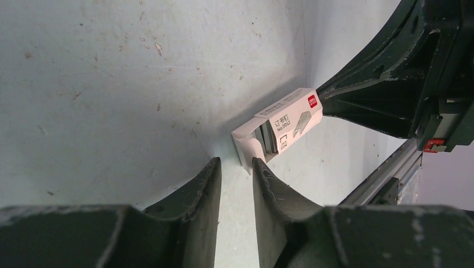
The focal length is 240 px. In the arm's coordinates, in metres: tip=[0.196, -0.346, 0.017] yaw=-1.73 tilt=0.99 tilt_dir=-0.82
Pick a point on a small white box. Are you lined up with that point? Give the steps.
Small white box: at (293, 114)
Going straight down, the gripper lands at: (224, 159)
Gap right in the image: about 0.046 m
Gap up in the image: about 0.028 m
Image right, in the arm's axes = (cos(yaw), sin(yaw)) = (cos(-1.73), sin(-1.73)) = (-0.159, -0.987)
Image up, in the arm's axes = (-sin(yaw), cos(yaw)) = (0.987, -0.159)
Move = gap right * image right + gap up * image up = 0.046 * (-0.159, -0.987) + 0.028 * (0.987, -0.159) = (0.020, -0.050) m
Target = tip + move = (0.196, -0.346) + (0.020, -0.050) = (0.216, -0.396) m
Distance to move = sqrt(0.020^2 + (-0.050)^2) = 0.054 m
Lined up (within 0.02 m)? 0.054 >= 0.02, so no
